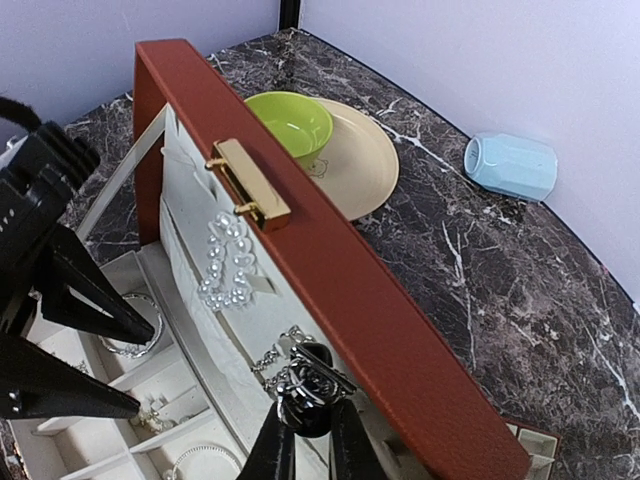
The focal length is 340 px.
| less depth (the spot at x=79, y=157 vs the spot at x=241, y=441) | spot at x=79, y=157 |
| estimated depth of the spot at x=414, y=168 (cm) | 41.7 |
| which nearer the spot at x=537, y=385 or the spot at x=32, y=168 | spot at x=32, y=168 |
